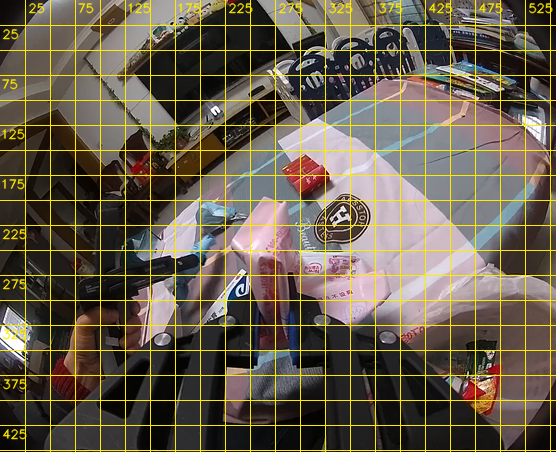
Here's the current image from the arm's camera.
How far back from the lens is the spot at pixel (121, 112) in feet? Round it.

Estimated at 6ft.

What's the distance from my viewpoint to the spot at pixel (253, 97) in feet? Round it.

It's 7ft away.

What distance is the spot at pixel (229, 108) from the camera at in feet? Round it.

Depth: 8ft.

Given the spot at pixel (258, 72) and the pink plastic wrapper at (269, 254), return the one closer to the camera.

The pink plastic wrapper at (269, 254) sits closer.

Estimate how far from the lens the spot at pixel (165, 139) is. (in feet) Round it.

About 7ft.

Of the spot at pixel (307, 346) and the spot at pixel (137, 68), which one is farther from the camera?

The spot at pixel (137, 68) lies farther out.

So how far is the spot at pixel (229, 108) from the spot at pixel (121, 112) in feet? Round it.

approx 5ft

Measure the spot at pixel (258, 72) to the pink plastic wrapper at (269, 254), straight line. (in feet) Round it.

I'd say 9ft.

